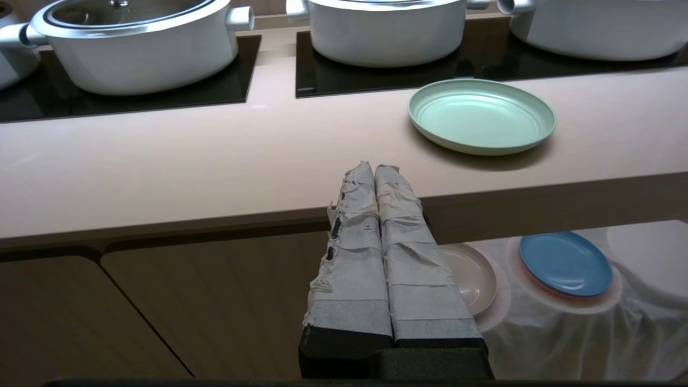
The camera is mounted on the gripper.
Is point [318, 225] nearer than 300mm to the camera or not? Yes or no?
no

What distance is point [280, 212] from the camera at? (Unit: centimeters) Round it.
Roughly 38cm from the viewpoint.

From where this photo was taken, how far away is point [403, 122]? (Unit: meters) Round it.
That's 0.50m.

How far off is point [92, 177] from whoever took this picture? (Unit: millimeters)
Roughly 441mm from the viewpoint.

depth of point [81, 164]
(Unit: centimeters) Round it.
I'd estimate 46cm.

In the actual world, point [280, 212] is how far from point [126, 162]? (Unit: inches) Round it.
They're about 10in apart.

